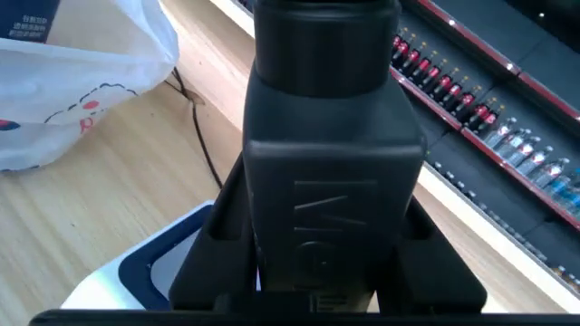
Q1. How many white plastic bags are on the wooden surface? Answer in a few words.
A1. Just one

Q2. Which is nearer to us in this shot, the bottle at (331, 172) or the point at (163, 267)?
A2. bottle

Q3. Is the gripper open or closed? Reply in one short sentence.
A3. The gripper looks closed around a dark, boxy object.

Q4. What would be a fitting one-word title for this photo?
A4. Shop

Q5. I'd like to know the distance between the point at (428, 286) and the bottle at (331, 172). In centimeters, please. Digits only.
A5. 3.8

